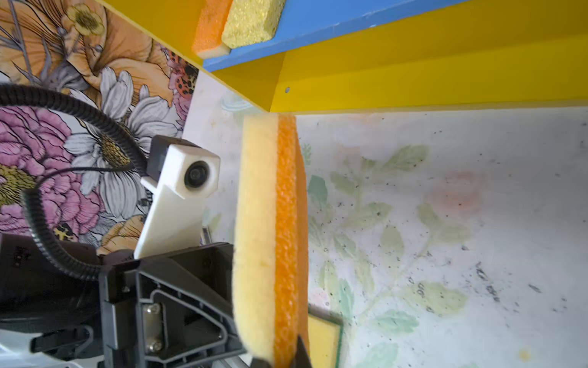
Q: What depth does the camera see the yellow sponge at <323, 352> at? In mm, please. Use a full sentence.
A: The yellow sponge at <323, 352> sits 275 mm from the camera.
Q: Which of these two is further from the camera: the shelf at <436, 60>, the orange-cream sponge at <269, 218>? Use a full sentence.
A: Ranking the shelf at <436, 60> and the orange-cream sponge at <269, 218> by depth, the farther comes out as the shelf.
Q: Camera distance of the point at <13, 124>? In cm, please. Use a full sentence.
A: The point at <13, 124> lies at roughly 49.3 cm from the camera.
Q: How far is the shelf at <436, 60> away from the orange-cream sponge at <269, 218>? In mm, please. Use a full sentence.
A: The distance separating the shelf at <436, 60> and the orange-cream sponge at <269, 218> is roughly 296 mm.
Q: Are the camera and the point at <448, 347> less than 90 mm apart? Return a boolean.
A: False
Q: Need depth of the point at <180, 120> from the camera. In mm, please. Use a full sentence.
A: The point at <180, 120> appears at a camera distance of 736 mm.
